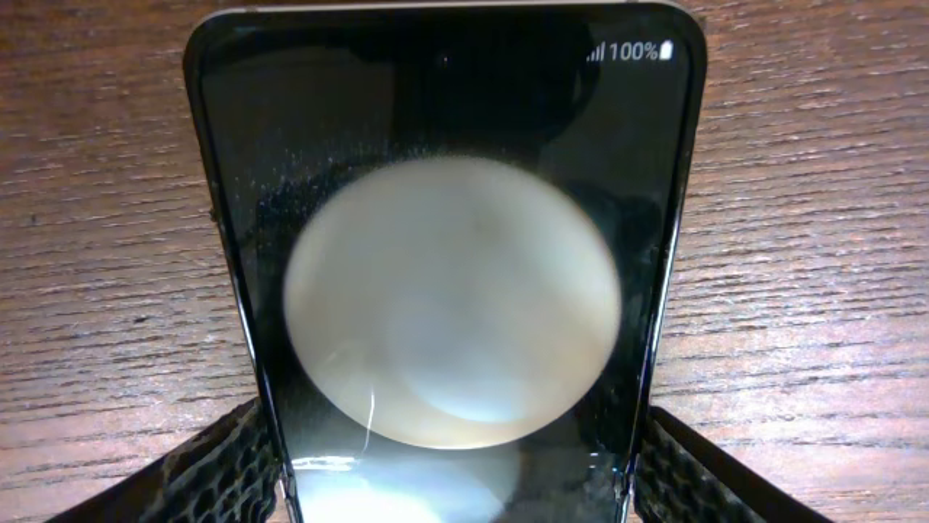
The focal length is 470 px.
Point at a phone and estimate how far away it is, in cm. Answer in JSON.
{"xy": [546, 87], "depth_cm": 6.7}
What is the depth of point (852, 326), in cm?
8.9
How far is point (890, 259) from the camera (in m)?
0.084
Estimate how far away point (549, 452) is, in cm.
8.8
